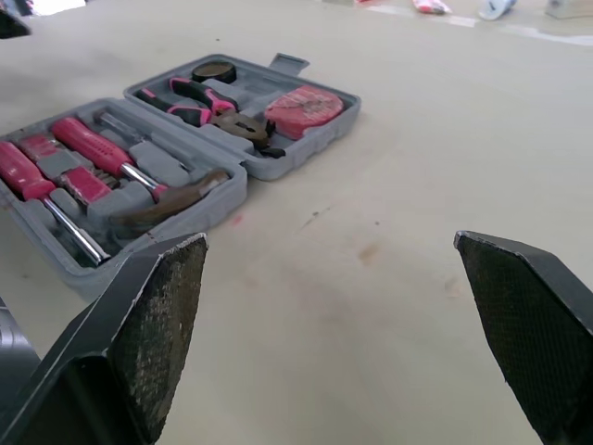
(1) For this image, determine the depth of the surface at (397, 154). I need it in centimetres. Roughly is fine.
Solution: The estimated depth of the surface at (397, 154) from the camera is 27 cm.
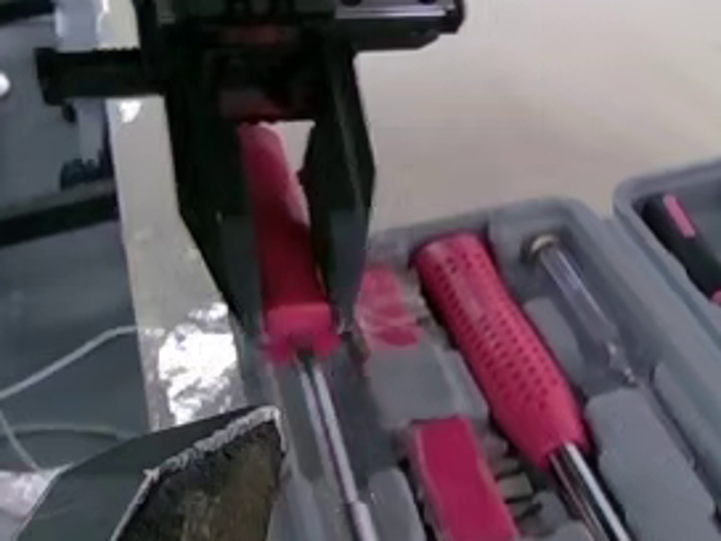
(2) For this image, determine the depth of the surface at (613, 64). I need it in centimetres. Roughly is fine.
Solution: The estimated depth of the surface at (613, 64) from the camera is 47 cm.
